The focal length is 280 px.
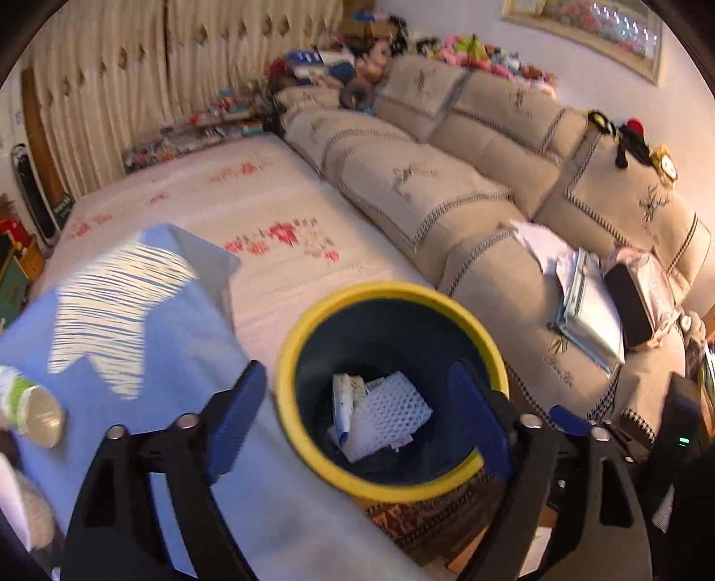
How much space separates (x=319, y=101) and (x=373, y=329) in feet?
5.82

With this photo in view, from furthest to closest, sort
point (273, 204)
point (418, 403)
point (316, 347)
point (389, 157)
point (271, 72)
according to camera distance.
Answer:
point (271, 72) > point (273, 204) > point (389, 157) > point (418, 403) > point (316, 347)

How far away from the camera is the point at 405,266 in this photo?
3.359ft

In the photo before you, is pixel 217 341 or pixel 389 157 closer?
pixel 217 341

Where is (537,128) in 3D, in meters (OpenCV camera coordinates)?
(0.815, -0.745, 0.855)

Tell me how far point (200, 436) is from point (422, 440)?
357 millimetres

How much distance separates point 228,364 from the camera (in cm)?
19.1

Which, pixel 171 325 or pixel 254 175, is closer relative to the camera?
pixel 171 325

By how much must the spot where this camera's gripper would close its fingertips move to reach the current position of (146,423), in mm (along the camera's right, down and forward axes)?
(-152, 59, 11)

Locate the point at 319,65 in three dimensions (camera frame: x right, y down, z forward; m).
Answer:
(-0.258, -1.654, 1.459)

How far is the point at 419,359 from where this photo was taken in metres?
0.37

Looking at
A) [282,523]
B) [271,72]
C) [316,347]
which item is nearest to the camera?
[282,523]

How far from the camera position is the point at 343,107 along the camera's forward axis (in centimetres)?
157.6

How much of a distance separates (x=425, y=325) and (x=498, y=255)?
527 mm

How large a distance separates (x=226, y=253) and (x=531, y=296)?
2.354ft

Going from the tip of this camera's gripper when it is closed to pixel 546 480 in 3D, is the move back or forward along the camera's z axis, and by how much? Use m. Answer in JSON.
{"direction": "back", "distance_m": 0.083}

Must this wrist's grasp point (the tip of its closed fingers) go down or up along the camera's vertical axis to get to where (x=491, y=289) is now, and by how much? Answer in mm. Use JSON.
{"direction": "up", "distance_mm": 49}

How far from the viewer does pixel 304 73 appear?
1.48 meters

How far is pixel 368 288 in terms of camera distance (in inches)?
11.94

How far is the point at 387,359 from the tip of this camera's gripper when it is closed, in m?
0.29

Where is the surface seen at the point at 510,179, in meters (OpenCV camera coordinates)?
(0.697, -0.517, 1.015)

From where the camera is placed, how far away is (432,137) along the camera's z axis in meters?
1.33

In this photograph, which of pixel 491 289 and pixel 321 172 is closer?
pixel 491 289

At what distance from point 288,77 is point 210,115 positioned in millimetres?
722

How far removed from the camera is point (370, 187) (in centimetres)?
104.5

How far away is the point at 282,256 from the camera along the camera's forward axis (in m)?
1.00

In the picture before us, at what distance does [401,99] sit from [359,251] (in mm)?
1165
